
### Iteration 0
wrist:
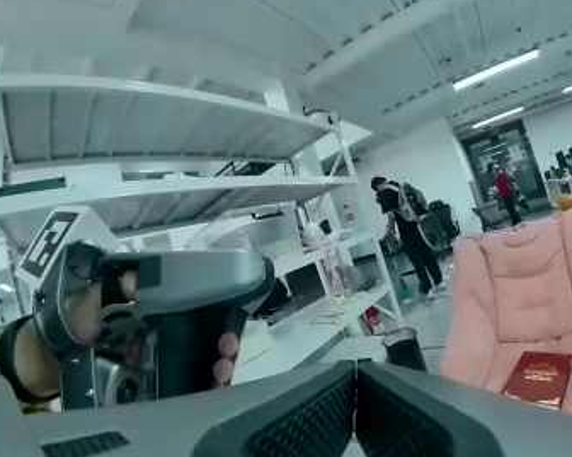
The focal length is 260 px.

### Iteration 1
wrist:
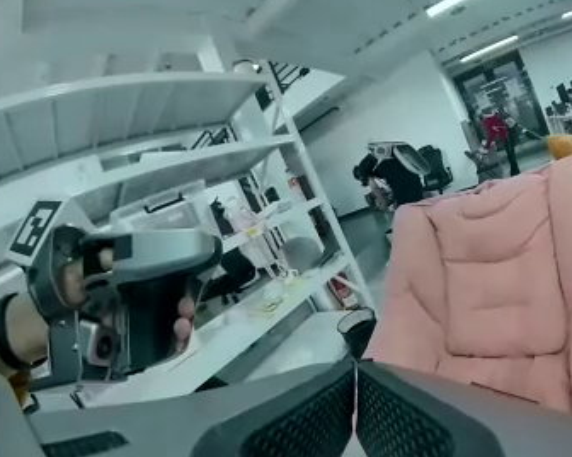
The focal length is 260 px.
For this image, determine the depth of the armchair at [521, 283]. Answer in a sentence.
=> Its depth is about 1.6 feet.
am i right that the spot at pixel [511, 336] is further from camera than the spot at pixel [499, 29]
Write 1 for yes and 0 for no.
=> 0
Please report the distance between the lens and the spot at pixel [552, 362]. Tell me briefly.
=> 1.2 feet from the camera.
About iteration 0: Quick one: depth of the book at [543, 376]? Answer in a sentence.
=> That's 1.4 feet.
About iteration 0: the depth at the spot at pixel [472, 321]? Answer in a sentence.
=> I'd estimate 2.5 feet.
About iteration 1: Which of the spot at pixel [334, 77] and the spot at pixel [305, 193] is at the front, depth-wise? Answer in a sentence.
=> That's the spot at pixel [305, 193].
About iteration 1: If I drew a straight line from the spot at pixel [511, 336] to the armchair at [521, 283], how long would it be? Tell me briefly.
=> Around 0.5 feet.
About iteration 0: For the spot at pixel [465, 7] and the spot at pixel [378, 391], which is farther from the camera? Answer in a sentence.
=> The spot at pixel [465, 7] sits farther back.
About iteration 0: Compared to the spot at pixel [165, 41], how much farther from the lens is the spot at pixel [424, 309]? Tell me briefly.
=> About 3.4 feet.
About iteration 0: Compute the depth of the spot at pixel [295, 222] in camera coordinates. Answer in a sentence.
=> It's about 4.5 feet away.
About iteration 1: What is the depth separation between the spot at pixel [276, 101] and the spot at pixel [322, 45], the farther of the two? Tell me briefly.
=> Looks like 4.7 feet.
